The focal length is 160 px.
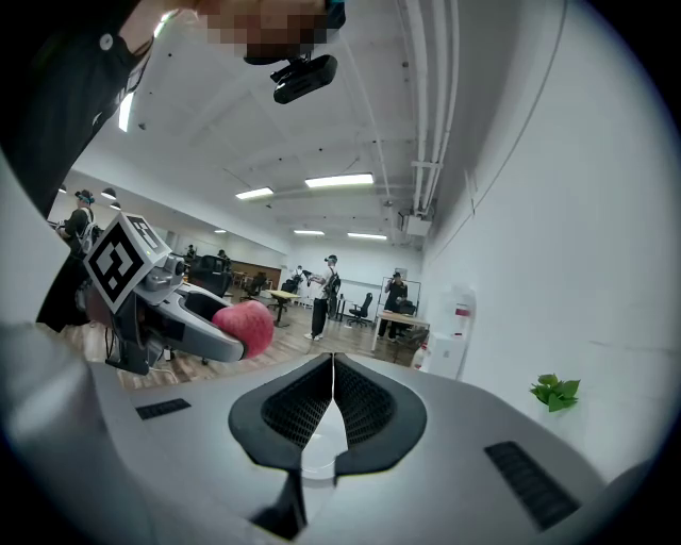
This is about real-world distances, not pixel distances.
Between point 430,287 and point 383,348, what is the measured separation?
1.658m

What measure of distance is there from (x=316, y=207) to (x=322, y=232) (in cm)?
100.2

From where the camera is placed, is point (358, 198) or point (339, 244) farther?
point (339, 244)

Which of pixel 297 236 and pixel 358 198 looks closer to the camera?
pixel 358 198

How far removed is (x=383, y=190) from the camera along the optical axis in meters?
3.236

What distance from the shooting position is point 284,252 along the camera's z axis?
17.276ft

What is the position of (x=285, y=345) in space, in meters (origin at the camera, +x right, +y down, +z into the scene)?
(-0.889, 1.221, 2.456)

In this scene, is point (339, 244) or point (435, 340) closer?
point (435, 340)

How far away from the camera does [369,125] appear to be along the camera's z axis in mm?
1947

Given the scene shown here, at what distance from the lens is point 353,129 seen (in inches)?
81.79

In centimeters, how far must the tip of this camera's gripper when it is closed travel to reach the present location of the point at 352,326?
480.9

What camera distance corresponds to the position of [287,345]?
247.4cm

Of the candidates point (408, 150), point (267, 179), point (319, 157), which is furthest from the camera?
point (267, 179)

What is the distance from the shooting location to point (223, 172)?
334.9cm

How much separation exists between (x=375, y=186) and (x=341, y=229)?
2.267 meters

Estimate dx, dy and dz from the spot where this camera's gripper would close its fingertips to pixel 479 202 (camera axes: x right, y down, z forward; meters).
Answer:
(1.389, -0.735, 1.111)

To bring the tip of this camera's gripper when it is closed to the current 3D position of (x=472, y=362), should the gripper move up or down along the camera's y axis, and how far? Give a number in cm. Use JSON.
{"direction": "down", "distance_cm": 64.4}

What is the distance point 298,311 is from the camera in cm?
511.9

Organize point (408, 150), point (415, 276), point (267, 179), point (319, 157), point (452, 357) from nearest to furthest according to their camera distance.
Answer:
point (452, 357) < point (408, 150) < point (319, 157) < point (267, 179) < point (415, 276)

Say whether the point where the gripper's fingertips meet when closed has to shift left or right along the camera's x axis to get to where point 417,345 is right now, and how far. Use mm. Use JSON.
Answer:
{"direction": "right", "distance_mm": 1295}

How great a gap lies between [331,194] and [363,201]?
0.813m

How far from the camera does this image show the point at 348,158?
2687mm

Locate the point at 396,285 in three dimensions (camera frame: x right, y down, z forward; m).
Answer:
(1.404, 0.346, 3.827)

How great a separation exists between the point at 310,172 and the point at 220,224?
9.624 ft

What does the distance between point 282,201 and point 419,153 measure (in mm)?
3970

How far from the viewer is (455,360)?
3.623ft

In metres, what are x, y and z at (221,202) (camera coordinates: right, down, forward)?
(-3.398, -1.999, 3.834)
